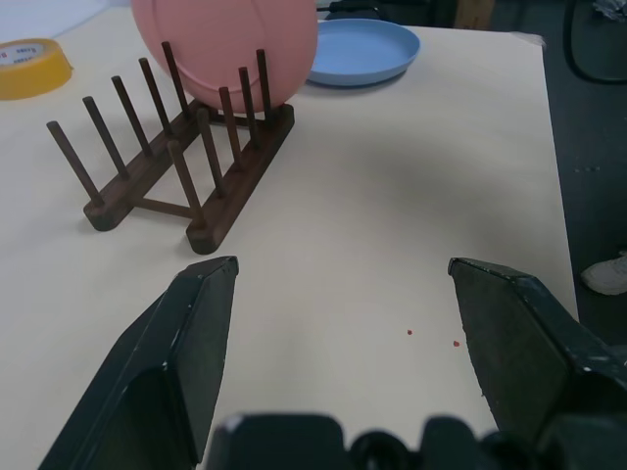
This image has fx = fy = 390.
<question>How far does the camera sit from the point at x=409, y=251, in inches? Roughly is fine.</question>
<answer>11</answer>
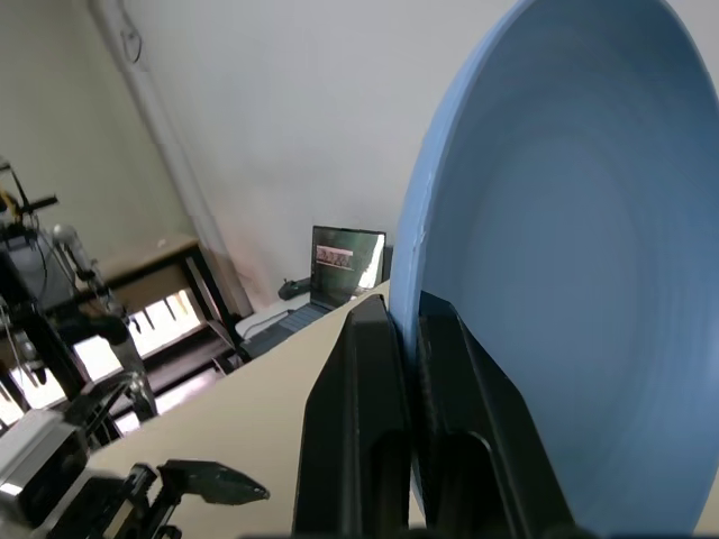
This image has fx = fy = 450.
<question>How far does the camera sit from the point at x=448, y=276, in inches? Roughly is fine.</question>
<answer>5</answer>
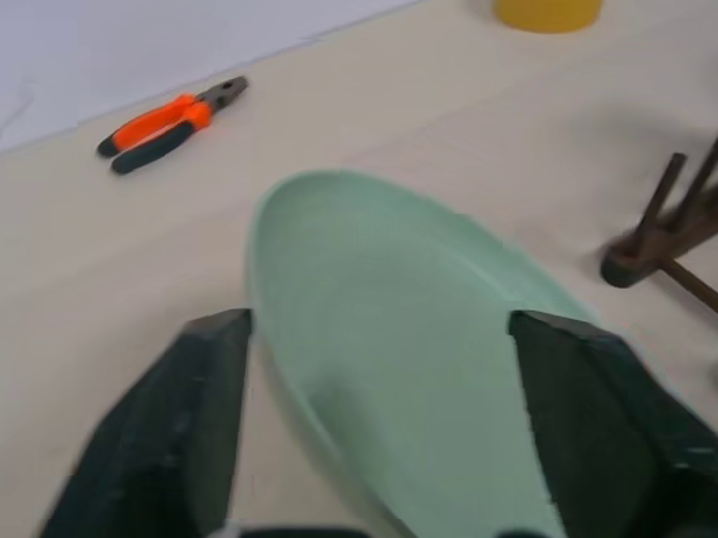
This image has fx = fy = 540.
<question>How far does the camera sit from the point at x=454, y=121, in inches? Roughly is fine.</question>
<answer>17</answer>
